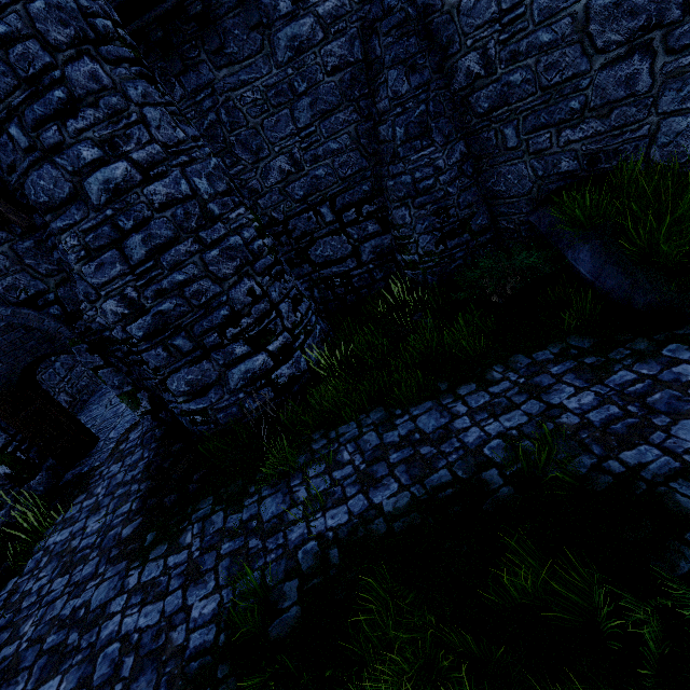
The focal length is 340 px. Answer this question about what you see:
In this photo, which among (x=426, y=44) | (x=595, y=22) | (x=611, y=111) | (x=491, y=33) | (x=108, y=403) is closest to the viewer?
(x=595, y=22)

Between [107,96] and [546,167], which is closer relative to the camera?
[107,96]

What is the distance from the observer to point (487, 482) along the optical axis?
13.7 feet

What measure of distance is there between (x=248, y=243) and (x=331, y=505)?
523 cm

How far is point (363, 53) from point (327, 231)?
399cm

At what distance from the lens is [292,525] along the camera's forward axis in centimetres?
487

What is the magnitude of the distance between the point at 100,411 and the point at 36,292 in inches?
251

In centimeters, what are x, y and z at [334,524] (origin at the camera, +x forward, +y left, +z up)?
(462, 14, -240)

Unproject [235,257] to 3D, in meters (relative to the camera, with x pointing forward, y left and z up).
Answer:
(6.92, 2.20, 1.76)

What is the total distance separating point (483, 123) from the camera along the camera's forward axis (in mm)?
7582

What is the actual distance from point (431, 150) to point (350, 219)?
2.71 metres

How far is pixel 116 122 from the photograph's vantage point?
581 centimetres

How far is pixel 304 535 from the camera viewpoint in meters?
4.67

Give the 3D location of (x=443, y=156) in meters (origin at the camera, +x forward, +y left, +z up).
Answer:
(7.73, -2.21, 4.21)

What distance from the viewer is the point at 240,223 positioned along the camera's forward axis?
702 centimetres

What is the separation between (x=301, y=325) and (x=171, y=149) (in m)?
4.17

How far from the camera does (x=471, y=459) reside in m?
4.54

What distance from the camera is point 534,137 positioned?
7.14 m

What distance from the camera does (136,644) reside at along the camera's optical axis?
4.32m

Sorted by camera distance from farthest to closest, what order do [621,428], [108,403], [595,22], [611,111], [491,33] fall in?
[108,403] > [491,33] > [611,111] > [595,22] > [621,428]

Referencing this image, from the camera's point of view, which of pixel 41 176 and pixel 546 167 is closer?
pixel 41 176

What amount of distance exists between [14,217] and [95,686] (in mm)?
6612
